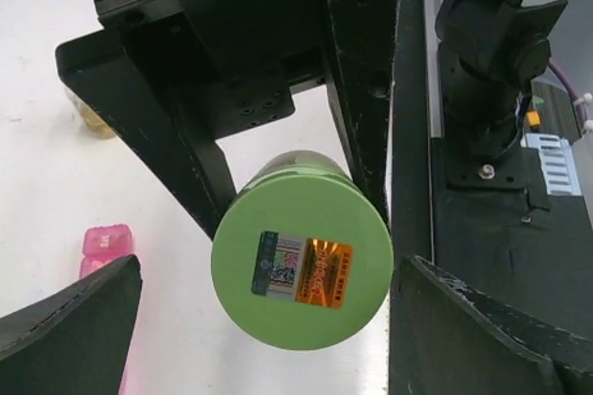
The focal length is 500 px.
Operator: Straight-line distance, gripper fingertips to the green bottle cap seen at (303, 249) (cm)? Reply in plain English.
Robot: The gap from the gripper tips to the green bottle cap seen at (303, 249) is around 1.7cm.
